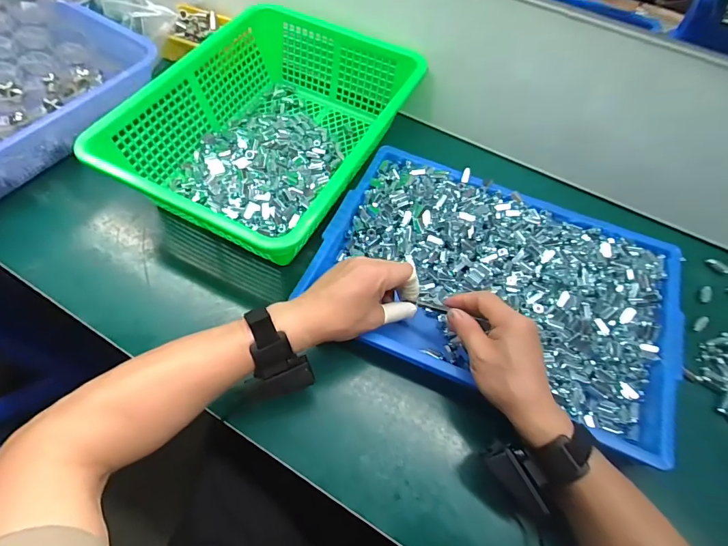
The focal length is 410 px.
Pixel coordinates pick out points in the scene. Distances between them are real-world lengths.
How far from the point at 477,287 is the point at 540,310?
7.9 centimetres

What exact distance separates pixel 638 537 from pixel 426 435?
19.5 cm

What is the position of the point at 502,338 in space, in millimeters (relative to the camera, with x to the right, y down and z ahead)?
(131, 63, 385)

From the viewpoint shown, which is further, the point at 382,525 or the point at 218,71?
the point at 218,71

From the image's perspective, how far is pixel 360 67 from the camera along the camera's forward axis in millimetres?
643

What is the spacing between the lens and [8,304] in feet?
2.724

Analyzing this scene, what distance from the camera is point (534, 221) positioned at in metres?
0.539

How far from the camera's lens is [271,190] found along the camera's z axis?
1.807 feet

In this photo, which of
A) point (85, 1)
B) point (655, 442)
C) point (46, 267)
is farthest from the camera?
point (85, 1)

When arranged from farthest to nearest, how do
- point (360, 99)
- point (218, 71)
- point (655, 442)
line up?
1. point (360, 99)
2. point (218, 71)
3. point (655, 442)

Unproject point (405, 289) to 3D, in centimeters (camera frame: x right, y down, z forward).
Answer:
(4.6, 1.9, 44.9)

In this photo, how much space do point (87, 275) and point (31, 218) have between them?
132 mm

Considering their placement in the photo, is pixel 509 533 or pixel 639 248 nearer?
pixel 509 533

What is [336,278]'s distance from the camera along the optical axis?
0.403 meters

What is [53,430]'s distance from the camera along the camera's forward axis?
0.305 m

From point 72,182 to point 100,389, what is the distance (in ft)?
1.395

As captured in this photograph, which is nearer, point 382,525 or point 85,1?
point 382,525

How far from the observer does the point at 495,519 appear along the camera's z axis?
40.2 cm

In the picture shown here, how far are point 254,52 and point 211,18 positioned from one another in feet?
0.464

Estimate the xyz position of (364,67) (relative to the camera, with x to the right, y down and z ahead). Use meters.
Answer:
(0.001, -0.324, 0.641)

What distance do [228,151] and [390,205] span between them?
26.5cm

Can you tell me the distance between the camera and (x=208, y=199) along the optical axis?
1.833 ft

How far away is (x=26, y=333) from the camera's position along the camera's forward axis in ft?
2.855
